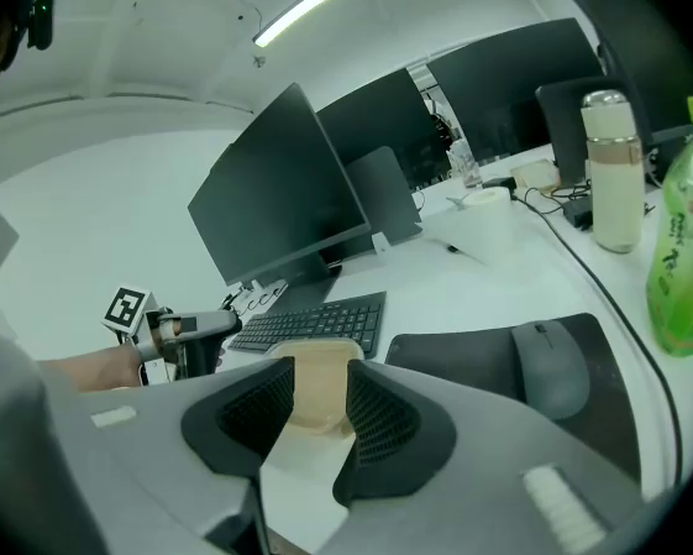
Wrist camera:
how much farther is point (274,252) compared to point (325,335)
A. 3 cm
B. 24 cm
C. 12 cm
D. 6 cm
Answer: C
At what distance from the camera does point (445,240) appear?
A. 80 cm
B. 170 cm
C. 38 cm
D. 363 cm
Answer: C
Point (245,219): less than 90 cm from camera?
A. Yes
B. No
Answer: A
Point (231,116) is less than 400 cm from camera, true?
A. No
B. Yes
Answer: B
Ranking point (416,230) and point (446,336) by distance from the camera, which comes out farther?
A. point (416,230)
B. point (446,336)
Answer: A
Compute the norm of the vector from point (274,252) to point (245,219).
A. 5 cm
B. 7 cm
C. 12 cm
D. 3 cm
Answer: C
